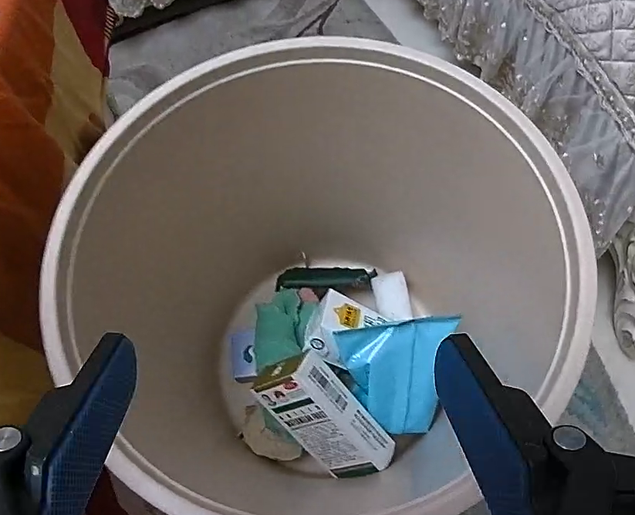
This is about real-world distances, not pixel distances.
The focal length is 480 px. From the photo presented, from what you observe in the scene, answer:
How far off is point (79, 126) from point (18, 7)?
0.368ft

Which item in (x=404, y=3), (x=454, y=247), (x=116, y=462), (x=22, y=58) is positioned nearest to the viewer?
(x=116, y=462)

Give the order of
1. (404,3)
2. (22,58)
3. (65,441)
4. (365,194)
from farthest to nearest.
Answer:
(404,3), (365,194), (22,58), (65,441)

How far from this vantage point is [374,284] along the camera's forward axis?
434mm

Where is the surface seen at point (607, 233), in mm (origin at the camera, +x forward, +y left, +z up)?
(474, -334, 20)

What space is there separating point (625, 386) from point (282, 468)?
465 mm

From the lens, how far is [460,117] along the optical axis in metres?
0.259

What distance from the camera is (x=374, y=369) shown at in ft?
1.064

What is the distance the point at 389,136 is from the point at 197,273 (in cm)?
18.0

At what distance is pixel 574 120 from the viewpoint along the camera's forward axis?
0.474 m

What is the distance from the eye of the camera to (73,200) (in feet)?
0.737

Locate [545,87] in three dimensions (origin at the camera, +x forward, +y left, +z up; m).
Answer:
(0.516, -0.287, 0.203)

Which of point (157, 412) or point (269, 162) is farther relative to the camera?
point (269, 162)

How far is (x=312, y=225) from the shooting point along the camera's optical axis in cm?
42.2

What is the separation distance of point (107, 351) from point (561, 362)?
172 mm

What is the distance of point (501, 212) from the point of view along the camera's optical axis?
0.266 meters

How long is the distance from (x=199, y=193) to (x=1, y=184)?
5.41 inches

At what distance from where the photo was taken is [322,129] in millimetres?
314

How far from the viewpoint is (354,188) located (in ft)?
1.203

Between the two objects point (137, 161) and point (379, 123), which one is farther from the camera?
point (379, 123)

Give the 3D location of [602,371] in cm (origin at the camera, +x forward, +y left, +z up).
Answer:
(53.7, -37.7, -15.6)

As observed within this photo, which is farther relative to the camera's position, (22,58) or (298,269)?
(298,269)

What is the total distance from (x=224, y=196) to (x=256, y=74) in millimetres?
99
